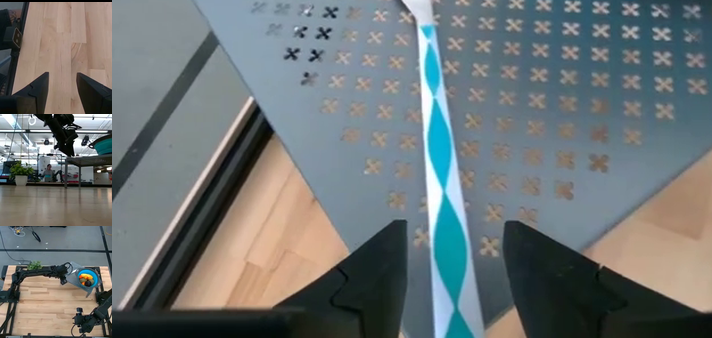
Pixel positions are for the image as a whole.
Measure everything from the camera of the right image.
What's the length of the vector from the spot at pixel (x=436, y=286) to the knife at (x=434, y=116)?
5.7 centimeters
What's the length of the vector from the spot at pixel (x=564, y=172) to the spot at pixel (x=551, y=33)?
5.6 centimeters
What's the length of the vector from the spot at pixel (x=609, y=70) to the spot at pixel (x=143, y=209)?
152.3 centimeters
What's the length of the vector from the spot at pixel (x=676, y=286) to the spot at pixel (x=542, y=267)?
22.7 centimeters
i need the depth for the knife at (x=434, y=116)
13.0 centimeters
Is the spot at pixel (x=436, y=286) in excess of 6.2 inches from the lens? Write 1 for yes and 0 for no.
0
